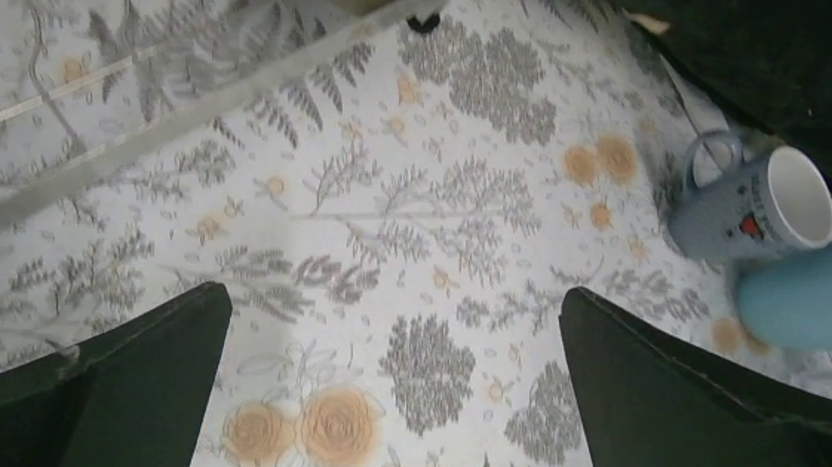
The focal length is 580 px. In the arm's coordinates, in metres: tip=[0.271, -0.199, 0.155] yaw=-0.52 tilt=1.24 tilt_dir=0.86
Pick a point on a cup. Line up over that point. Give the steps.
Cup: at (766, 208)
Where the gripper would land: (244, 354)
Gap right in the image: about 0.300 m
Gap up in the image: about 0.097 m
Image right, in the arm's axes = (cos(yaw), sin(yaw)) = (cos(-0.52), sin(-0.52)) = (0.868, -0.497)
Image up, in the arm's axes = (-sin(yaw), cos(yaw)) = (0.497, 0.868)
Move = gap right * image right + gap up * image up = 0.300 * (0.868, -0.497) + 0.097 * (0.497, 0.868) = (0.309, -0.065) m
New position = tip + move = (0.271, -0.199) + (0.309, -0.065) = (0.580, -0.264) m
Length of the move = sqrt(0.309^2 + (-0.065)^2) = 0.316 m
Lined up already (within 0.02 m)? 0.316 >= 0.02, so no
